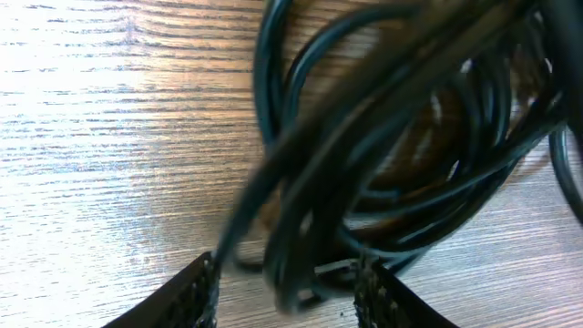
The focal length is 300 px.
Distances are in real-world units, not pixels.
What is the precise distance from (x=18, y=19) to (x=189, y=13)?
0.134 feet

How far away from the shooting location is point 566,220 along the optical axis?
168 mm

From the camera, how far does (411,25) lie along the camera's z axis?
10.0 centimetres

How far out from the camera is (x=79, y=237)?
0.09 m

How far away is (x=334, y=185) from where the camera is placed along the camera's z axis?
106 mm

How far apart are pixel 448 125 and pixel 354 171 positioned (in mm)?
47

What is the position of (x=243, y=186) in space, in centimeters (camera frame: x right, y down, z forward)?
(-1.7, 0.8, 10.4)

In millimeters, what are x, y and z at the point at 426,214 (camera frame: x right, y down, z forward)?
(58, 22, 128)

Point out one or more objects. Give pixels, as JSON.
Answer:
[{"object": "cables", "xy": [392, 164]}]

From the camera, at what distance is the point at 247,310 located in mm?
123

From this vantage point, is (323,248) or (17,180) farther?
(323,248)

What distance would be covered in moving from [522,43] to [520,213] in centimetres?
8.8

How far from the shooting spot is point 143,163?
92mm

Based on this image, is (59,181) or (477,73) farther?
(477,73)

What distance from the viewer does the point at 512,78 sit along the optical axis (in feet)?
0.39

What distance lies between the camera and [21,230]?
0.290 ft

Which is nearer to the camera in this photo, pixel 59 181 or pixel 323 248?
pixel 59 181
